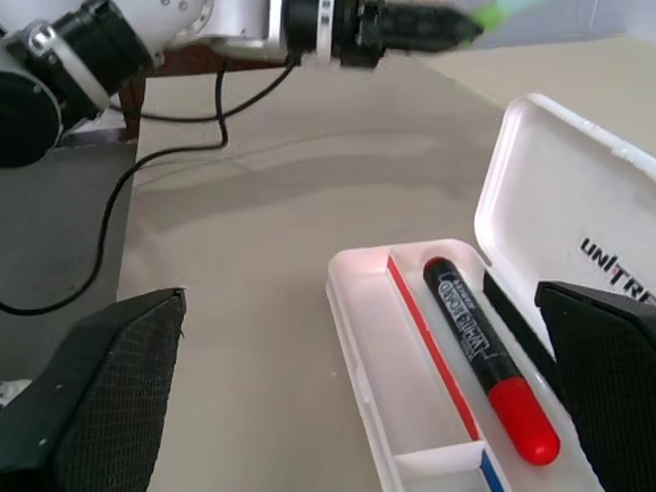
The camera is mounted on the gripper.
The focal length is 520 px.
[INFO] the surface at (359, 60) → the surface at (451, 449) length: 26 cm
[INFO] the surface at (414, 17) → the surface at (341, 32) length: 5 cm
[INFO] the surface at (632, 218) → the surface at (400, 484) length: 13 cm
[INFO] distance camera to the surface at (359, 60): 36 cm
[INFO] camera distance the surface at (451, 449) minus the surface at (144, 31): -12 cm
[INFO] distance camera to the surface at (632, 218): 20 cm
